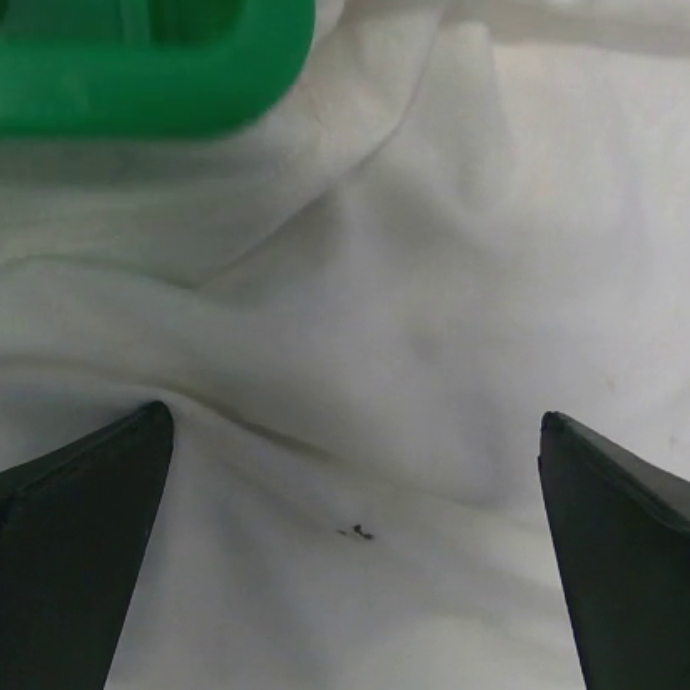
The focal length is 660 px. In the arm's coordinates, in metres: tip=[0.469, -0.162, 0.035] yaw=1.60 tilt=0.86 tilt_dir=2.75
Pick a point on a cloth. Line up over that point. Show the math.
Cloth: pixel (595, 182)
Where the gripper would land: (328, 412)
Error right in the image ≈ 0.084 m
Error up in the image ≈ 0.062 m
Image right, in the arm's axes = (cos(yaw), sin(yaw)) = (cos(1.60), sin(1.60)) = (-0.029, 1.000)
Image up, in the arm's axes = (-sin(yaw), cos(yaw)) = (-1.000, -0.029)
Move = error right × image right + error up × image up = 0.084 × (-0.029, 1.000) + 0.062 × (-1.000, -0.029) = (-0.064, 0.082) m
Target = tip + move = (0.469, -0.162) + (-0.064, 0.082) = (0.405, -0.080) m
Length of the move = √((-0.064)² + 0.082²) = 0.104 m
Lined up to begin with (within 0.02 m)? 0.104 ≥ 0.02, so no
